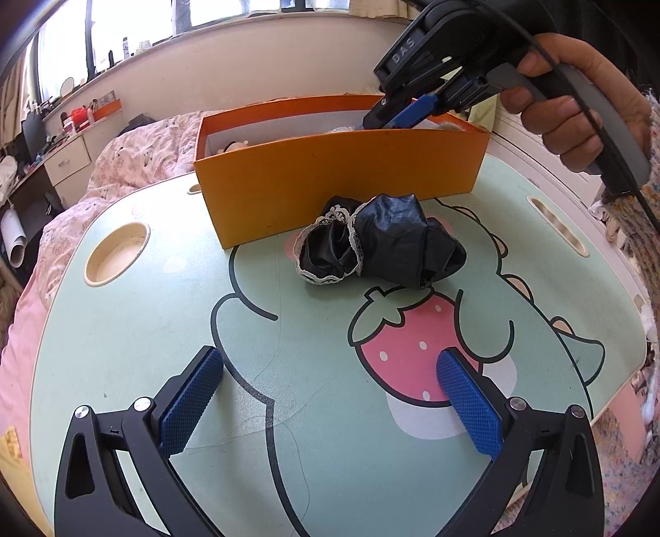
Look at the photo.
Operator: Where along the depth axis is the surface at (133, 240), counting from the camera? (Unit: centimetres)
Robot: The distance between the lens and the surface at (133, 240) is 17.4 cm.
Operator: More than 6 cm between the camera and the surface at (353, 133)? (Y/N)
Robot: Y
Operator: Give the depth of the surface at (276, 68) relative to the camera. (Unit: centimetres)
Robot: Relative to the camera, the surface at (276, 68) sits at a depth of 96.5 cm.
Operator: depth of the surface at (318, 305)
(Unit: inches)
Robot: The distance between the lens and the surface at (318, 305) is 5.2 in.
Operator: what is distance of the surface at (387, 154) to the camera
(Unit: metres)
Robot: The depth of the surface at (387, 154) is 0.146 m.
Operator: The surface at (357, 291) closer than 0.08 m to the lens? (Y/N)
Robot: N
